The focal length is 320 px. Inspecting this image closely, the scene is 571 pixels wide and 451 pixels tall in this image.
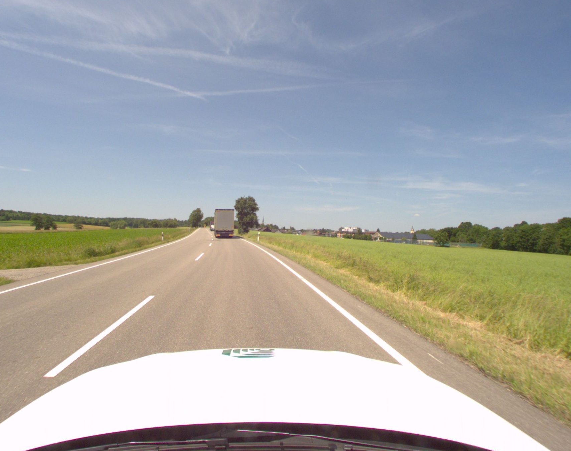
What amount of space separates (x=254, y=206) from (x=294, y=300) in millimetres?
71768

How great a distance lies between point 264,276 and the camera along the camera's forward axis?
10097mm

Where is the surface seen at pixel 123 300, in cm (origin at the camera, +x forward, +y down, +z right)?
(655, 160, -352)

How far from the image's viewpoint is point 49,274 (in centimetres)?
1013

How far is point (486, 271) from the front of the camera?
676 inches

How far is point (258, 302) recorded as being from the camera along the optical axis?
6.58m

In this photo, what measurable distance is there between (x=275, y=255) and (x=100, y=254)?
34.7ft

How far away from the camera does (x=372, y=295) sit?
7.43 meters

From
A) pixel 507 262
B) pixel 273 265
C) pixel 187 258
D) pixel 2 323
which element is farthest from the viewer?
pixel 507 262

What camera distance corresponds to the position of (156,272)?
10748 mm

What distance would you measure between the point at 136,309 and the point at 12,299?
330cm

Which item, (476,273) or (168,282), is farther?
(476,273)

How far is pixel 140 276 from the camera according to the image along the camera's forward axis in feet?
32.7

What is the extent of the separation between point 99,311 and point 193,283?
318 centimetres

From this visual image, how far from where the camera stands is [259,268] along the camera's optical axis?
475 inches

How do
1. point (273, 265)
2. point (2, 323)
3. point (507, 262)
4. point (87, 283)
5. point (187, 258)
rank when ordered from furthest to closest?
point (507, 262) > point (187, 258) > point (273, 265) > point (87, 283) > point (2, 323)

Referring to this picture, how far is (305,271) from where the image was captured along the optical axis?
11.3 metres

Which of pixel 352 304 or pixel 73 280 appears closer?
pixel 352 304

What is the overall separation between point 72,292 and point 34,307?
138 centimetres

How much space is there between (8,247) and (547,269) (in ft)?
144

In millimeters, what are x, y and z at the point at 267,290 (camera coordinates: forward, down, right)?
(7801, 1545, -477)

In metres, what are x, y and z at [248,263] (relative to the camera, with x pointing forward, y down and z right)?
(13.64, 1.59, -1.65)

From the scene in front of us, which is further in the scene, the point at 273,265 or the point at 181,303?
the point at 273,265
